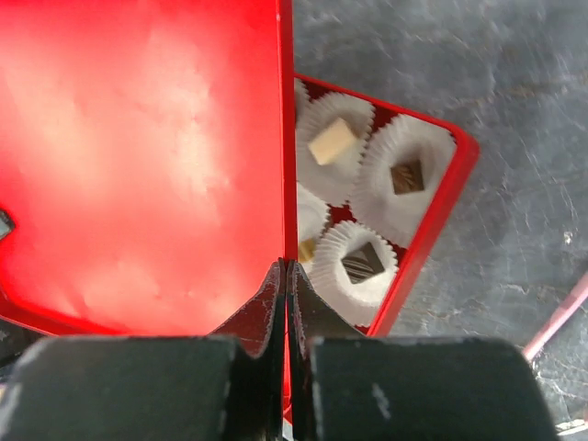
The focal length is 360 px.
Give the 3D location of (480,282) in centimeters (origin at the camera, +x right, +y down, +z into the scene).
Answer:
(13.3, 4.3, 25.1)

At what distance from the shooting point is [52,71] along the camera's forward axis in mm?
181

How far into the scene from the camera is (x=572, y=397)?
0.749 ft

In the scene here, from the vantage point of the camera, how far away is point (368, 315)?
291mm

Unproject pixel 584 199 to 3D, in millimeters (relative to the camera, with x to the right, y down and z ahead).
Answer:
(176, -13, 214)

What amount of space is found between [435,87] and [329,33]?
102 mm

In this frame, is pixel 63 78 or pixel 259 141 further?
pixel 63 78

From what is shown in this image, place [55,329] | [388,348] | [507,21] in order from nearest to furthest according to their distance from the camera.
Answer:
[388,348], [507,21], [55,329]

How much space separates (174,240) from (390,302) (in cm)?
14.0

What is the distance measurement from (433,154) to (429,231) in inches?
2.26

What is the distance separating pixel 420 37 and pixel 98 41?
209 millimetres

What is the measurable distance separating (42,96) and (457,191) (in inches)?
9.80

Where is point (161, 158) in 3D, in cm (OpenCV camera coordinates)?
(-6.6, -3.2, 18.0)

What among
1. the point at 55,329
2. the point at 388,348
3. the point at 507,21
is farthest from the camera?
the point at 55,329

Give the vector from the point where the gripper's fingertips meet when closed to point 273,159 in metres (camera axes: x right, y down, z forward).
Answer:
(-0.006, -0.048, 0.008)

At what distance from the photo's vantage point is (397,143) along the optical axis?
25.7 cm

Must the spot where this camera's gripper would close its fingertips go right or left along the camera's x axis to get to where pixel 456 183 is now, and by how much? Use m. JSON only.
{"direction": "right", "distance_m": 0.101}

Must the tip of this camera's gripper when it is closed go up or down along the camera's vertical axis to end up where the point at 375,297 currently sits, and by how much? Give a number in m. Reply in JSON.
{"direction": "down", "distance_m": 0.039}

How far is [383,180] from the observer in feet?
0.896

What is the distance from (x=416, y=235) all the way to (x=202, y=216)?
0.405 ft

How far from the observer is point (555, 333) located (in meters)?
0.229

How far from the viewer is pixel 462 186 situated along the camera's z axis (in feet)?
0.803

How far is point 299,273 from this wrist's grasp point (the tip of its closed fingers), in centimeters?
2.0

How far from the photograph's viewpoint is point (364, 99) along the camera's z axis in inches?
9.57

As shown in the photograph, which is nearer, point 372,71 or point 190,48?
point 190,48

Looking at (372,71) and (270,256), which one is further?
(372,71)

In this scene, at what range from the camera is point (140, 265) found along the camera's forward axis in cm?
20.8
